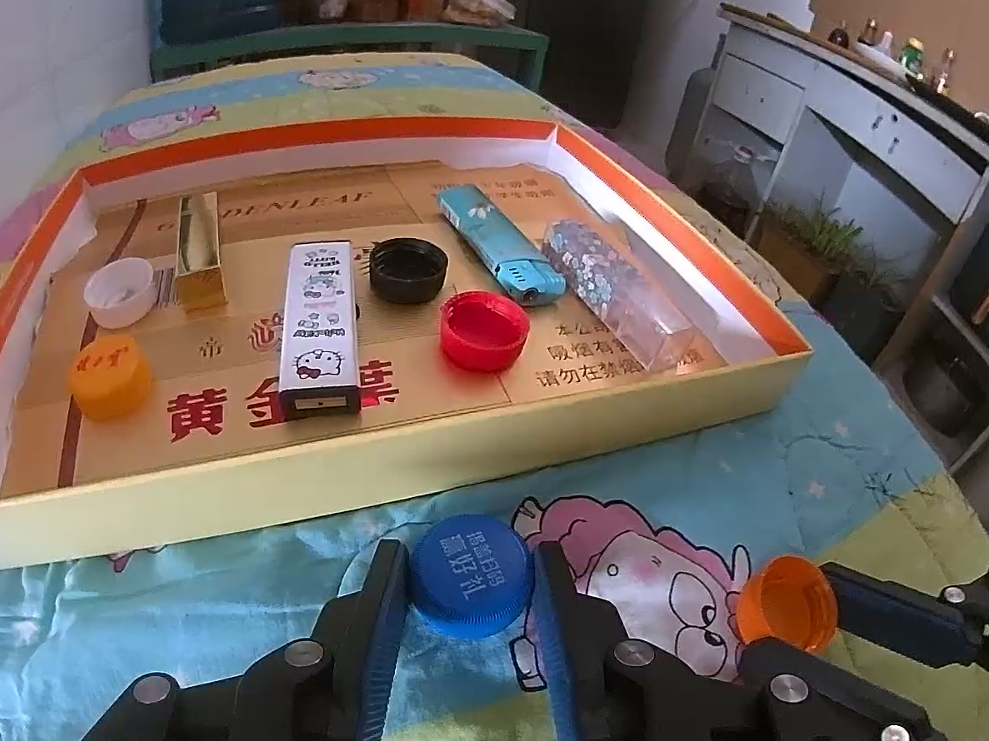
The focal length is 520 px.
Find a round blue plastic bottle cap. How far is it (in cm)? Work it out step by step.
Location: (472, 579)
Edges: (471, 514), (471, 639)
Size in pixels = 639 − 514 = 125 px
Physical size ≈ 3.1 cm
Distance from the camera = focal length × physical size / size in pixels = 520 × 3.1 / 125 = 12.9 cm
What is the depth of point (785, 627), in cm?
11.6
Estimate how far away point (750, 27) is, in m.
0.894
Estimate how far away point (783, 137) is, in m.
1.000
